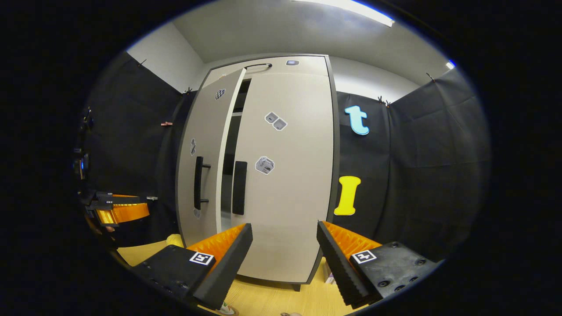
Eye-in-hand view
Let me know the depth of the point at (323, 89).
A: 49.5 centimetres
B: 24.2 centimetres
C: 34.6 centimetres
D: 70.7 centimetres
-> C
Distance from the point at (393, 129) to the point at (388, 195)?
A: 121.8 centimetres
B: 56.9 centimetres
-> B
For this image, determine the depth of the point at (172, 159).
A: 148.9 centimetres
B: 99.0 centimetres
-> B
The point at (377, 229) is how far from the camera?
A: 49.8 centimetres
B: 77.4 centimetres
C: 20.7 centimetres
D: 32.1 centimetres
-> B
